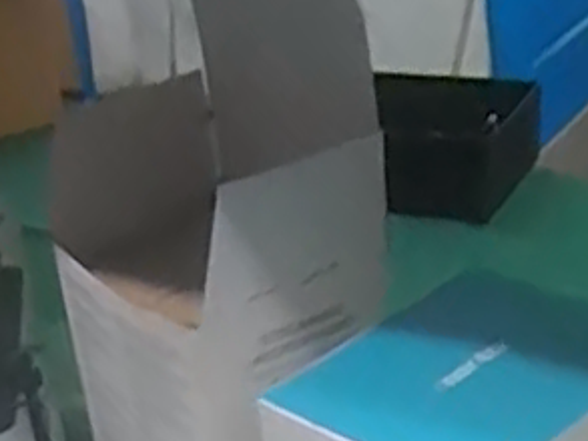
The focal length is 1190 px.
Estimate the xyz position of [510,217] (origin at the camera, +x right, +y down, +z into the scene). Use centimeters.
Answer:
(21.4, -0.2, 119.5)

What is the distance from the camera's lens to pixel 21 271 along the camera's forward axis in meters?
0.783

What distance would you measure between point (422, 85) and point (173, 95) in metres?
0.748

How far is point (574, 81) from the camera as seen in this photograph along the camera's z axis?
186.9 cm

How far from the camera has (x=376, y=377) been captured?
1.646ft

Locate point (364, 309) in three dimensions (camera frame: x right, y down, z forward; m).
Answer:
(0.036, 0.046, 0.616)

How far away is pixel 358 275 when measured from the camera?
607 millimetres

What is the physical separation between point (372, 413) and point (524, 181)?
0.818 metres

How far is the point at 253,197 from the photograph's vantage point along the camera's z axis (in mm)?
547

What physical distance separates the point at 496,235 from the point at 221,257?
25.14 inches

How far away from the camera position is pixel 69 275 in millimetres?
667

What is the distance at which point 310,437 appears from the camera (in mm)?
482

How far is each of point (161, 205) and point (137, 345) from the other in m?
0.118

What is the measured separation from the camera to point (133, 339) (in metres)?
0.606

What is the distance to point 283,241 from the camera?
0.568 m

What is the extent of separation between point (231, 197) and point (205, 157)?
0.168 meters

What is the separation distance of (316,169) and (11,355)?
317 millimetres

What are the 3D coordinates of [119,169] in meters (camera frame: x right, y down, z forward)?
(-0.099, -0.029, 0.675)
